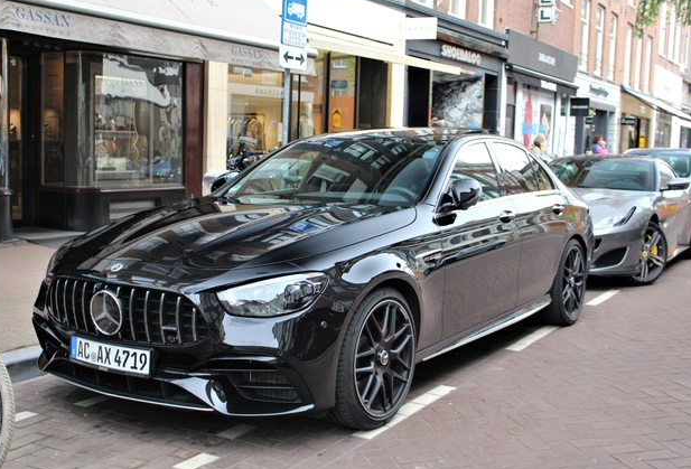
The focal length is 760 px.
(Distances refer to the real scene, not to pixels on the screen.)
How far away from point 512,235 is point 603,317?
7.03ft

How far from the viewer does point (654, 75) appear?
136 ft

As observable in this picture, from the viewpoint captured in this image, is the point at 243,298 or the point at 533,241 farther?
the point at 533,241

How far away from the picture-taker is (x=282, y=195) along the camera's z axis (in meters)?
5.01

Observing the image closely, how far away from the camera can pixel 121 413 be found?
4168mm

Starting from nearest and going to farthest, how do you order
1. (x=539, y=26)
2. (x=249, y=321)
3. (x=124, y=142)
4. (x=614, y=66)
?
1. (x=249, y=321)
2. (x=124, y=142)
3. (x=539, y=26)
4. (x=614, y=66)

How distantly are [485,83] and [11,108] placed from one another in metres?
15.6

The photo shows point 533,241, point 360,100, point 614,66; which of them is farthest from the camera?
point 614,66

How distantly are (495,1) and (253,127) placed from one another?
11.4 m

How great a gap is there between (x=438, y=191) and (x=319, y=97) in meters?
11.7

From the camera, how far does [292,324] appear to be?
138 inches

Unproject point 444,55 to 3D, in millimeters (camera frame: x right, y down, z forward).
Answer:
(2479, -4508, 19066)

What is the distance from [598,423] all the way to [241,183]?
2879mm

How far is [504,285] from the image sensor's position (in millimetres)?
5311

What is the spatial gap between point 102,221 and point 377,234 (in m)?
7.35

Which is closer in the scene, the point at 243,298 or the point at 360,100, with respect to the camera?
the point at 243,298

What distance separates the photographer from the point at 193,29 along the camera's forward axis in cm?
950

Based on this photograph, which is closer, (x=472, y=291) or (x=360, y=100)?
(x=472, y=291)

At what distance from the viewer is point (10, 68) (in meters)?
10.4

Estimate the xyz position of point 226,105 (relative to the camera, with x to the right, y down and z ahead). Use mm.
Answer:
(-2013, -2183, 12829)

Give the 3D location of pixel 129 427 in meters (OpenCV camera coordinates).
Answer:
(-1.13, 1.01, 3.97)

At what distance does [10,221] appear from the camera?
9.28 metres

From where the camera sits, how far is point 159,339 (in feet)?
11.8
